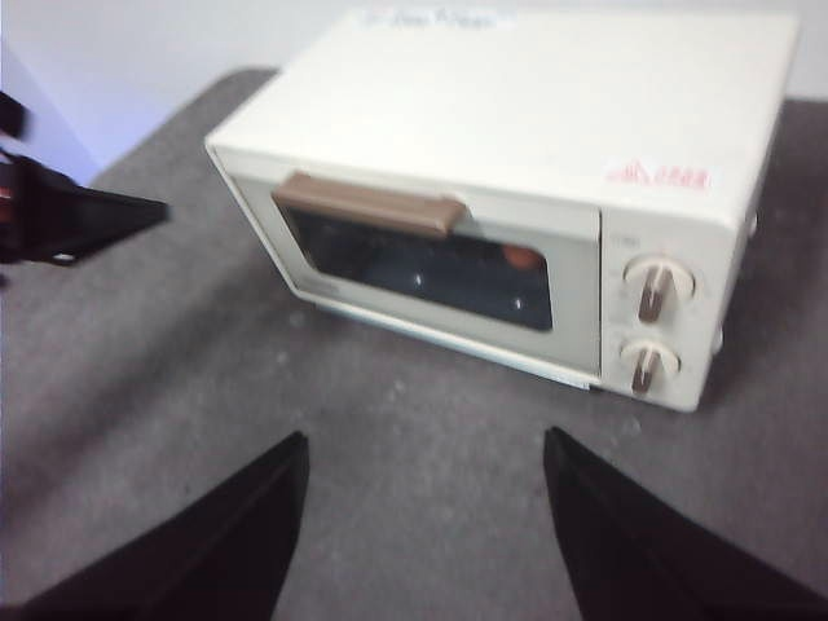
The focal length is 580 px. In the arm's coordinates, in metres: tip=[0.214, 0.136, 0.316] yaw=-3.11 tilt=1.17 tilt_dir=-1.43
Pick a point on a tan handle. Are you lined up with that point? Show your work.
Tan handle: pixel (415, 214)
Where the gripper would land if lowered vertically: below the picture
Gap right in the picture ≈ -0.029 m
Gap up in the picture ≈ 0.215 m
Picture right, in the arm's axes = (cos(yaw), sin(yaw)) = (cos(-3.11), sin(-3.11)) = (-1.000, -0.032)
Picture up, in the arm's axes = (-sin(yaw), cos(yaw)) = (0.032, -1.000)
Move = gap right · picture right + gap up · picture up = -0.029 · (-1.000, -0.032) + 0.215 · (0.032, -1.000) = (0.036, -0.214) m
Goal = tip + move = (0.214, 0.136) + (0.036, -0.214) = (0.250, -0.078) m
Distance to move = √(0.036² + (-0.214)²) = 0.217 m
Lined up (within 0.02 m)? 0.217 ≥ 0.02, so no
